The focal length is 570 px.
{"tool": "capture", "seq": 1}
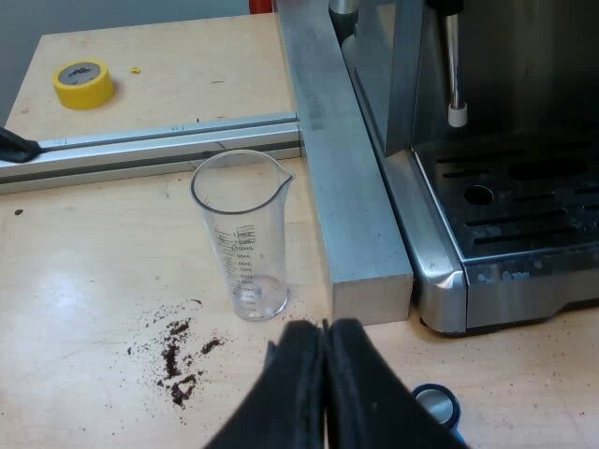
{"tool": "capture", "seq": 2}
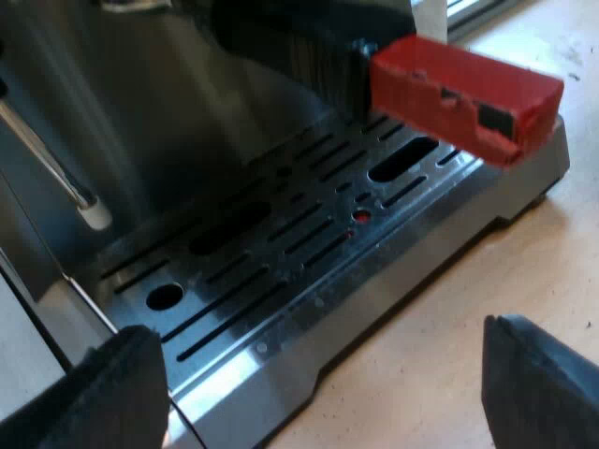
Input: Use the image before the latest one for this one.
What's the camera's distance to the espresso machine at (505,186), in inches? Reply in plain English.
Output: The depth at the espresso machine at (505,186) is 15.2 inches.
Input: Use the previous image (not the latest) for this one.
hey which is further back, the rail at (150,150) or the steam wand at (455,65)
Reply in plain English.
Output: Comparing the rail at (150,150) with the steam wand at (455,65), the object at greater depth is the rail.
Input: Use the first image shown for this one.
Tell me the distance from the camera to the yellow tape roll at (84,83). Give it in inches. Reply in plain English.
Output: From the lens, the yellow tape roll at (84,83) is about 21.9 inches away.
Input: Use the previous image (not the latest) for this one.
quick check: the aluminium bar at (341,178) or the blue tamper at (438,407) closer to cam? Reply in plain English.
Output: Weighing the aluminium bar at (341,178) against the blue tamper at (438,407) for camera distance, the nearer is the blue tamper.
